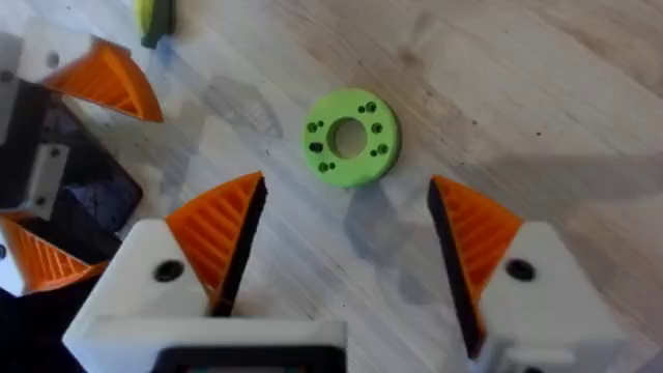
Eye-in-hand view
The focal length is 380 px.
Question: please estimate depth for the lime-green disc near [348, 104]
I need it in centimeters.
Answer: About 33.7 cm

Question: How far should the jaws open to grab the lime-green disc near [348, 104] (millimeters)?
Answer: About 87 mm

